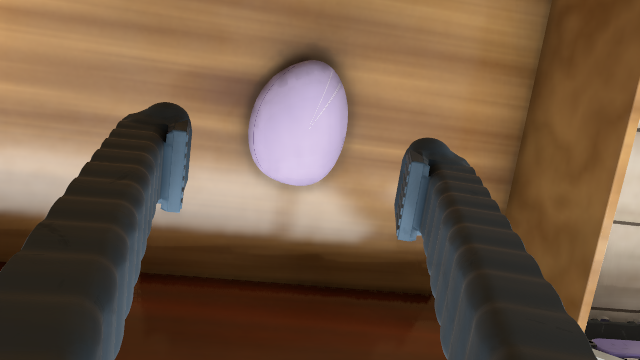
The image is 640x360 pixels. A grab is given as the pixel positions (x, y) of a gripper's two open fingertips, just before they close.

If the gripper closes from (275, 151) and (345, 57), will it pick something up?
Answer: No

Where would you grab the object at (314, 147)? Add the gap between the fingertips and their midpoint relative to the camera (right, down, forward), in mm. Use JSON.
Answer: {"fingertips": [[235, 107], [356, 131]], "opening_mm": 90, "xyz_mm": [-16, -43, 434]}

